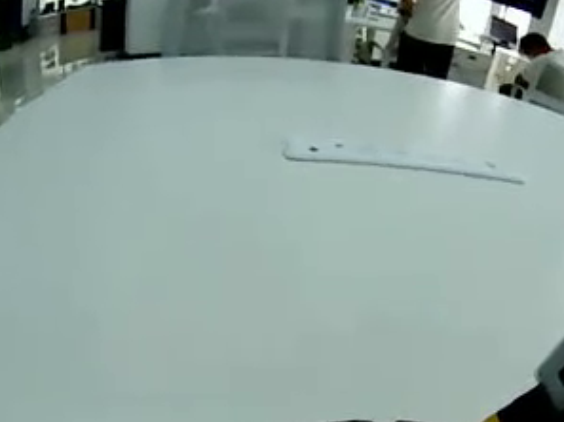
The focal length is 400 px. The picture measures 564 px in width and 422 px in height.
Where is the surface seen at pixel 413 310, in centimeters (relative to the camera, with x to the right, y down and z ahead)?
(7.7, 5.9, 22.5)

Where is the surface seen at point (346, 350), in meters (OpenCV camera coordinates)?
(0.033, 0.072, 0.199)

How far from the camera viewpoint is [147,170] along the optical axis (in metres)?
0.361

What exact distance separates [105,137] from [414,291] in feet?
1.222

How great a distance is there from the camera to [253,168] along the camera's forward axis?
368mm

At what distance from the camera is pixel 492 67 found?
10.491 feet

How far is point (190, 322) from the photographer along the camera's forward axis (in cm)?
21.3

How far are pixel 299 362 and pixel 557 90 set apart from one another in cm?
307.1

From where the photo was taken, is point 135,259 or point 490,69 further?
point 490,69

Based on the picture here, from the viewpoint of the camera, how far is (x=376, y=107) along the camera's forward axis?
0.563 m

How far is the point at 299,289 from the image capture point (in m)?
0.238

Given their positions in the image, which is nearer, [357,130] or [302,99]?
[357,130]

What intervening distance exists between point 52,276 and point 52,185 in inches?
5.39

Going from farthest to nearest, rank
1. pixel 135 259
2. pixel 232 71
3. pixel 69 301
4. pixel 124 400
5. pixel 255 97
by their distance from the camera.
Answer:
pixel 232 71
pixel 255 97
pixel 135 259
pixel 69 301
pixel 124 400

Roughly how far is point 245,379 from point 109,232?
0.527 feet

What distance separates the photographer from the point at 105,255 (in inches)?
10.16

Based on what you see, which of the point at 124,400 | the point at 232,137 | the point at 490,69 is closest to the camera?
the point at 124,400

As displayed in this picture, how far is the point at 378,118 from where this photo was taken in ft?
1.702

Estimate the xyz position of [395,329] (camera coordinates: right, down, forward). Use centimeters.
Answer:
(6.3, 6.6, 21.2)

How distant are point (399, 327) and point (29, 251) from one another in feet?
0.870

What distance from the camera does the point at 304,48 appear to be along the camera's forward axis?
987mm

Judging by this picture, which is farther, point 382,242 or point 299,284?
point 382,242

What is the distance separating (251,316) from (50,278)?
144 mm
